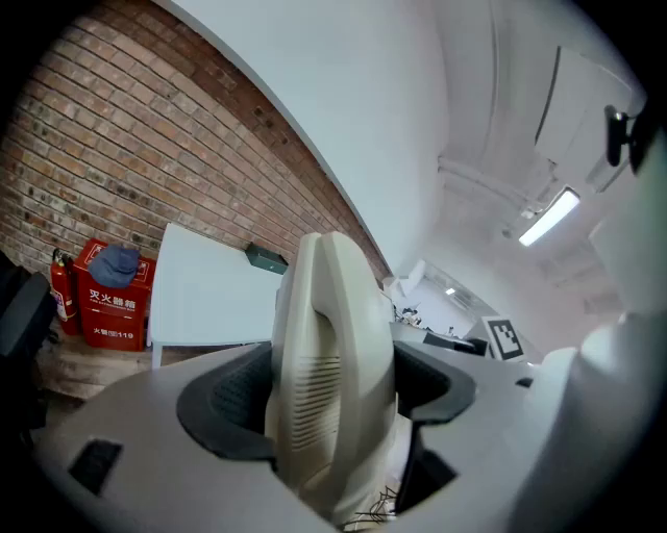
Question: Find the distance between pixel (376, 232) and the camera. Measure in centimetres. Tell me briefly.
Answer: Pixel (376, 232) is at a depth of 154.4 centimetres.

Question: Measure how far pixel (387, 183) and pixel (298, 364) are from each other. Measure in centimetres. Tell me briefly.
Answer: In the real scene, pixel (387, 183) and pixel (298, 364) are separated by 139.7 centimetres, point to point.

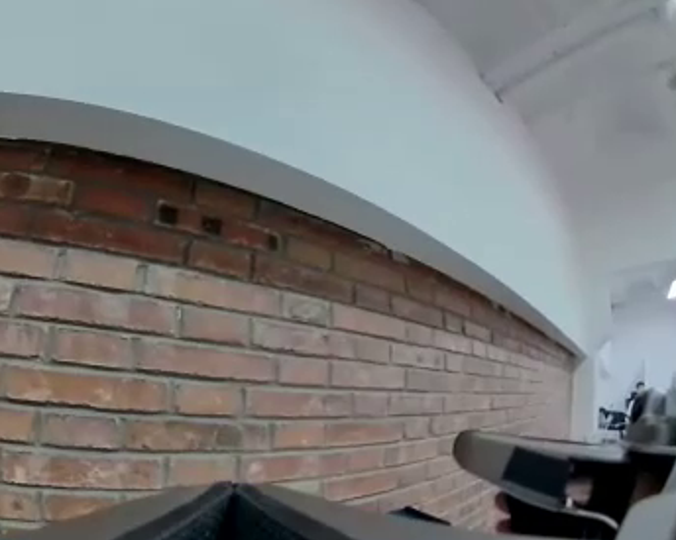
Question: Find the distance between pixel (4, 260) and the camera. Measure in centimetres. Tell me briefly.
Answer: Pixel (4, 260) is at a depth of 24.8 centimetres.

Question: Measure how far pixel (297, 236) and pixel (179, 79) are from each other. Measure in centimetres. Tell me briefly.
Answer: In the real scene, pixel (297, 236) and pixel (179, 79) are separated by 34.6 centimetres, point to point.

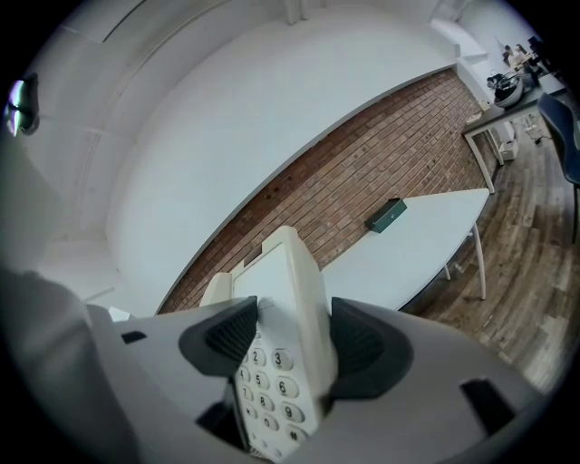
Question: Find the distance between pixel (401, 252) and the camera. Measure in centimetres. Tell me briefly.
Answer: Pixel (401, 252) is at a depth of 49.6 centimetres.

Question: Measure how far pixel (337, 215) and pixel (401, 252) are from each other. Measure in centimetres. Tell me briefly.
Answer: In the real scene, pixel (337, 215) and pixel (401, 252) are separated by 47.5 centimetres, point to point.

